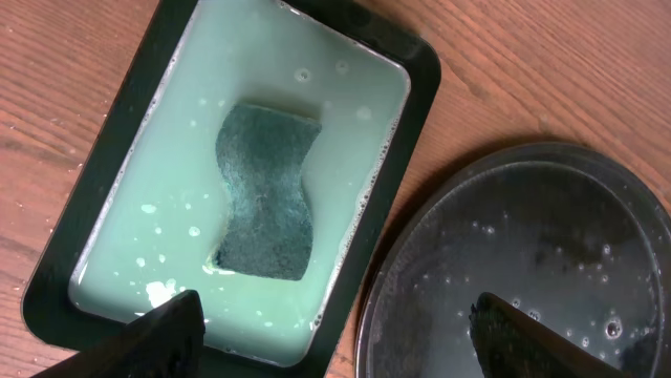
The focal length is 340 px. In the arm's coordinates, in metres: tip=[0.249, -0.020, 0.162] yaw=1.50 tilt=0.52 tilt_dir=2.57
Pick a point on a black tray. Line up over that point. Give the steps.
Black tray: pixel (68, 329)
Where the gripper would land: (280, 237)
Error right in the image ≈ -0.129 m
Error up in the image ≈ -0.054 m
Image right, in the arm's axes = (cos(yaw), sin(yaw)) = (cos(1.50), sin(1.50)) = (0.071, 0.997)
Image up, in the arm's axes = (-sin(yaw), cos(yaw)) = (-0.997, 0.071)
Move = error right × image right + error up × image up = -0.129 × (0.071, 0.997) + (-0.054) × (-0.997, 0.071) = (0.045, -0.132) m
New position = tip + move = (0.249, -0.020) + (0.045, -0.132) = (0.294, -0.152) m
Length of the move = √(0.045² + (-0.132)²) = 0.139 m
Lined up already (within 0.02 m)? 0.139 ≥ 0.02, so no
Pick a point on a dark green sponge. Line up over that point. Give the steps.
Dark green sponge: pixel (266, 137)
Where the gripper would land: (280, 237)
Error right in the image ≈ -0.010 m
Error up in the image ≈ 0.068 m
Image right, in the arm's axes = (cos(yaw), sin(yaw)) = (cos(1.50), sin(1.50)) = (0.071, 0.997)
Image up, in the arm's axes = (-sin(yaw), cos(yaw)) = (-0.997, 0.071)
Move = error right × image right + error up × image up = -0.010 × (0.071, 0.997) + 0.068 × (-0.997, 0.071) = (-0.069, -0.005) m
New position = tip + move = (0.249, -0.020) + (-0.069, -0.005) = (0.180, -0.025) m
Length of the move = √((-0.069)² + (-0.005)²) = 0.069 m
Lined up already (within 0.02 m)? 0.069 ≥ 0.02, so no
